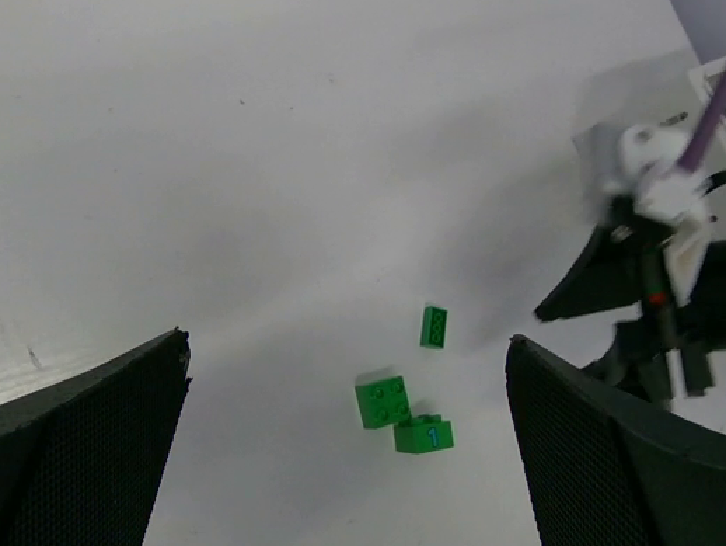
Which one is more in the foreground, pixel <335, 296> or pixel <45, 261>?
Pixel <45, 261>

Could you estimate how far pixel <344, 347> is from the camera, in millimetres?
407mm

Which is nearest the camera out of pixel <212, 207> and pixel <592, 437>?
Pixel <592, 437>

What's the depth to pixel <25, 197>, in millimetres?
340mm

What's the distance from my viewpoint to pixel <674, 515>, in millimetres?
66mm

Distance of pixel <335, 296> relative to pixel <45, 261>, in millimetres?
193mm

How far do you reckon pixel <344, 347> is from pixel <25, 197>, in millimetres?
231mm

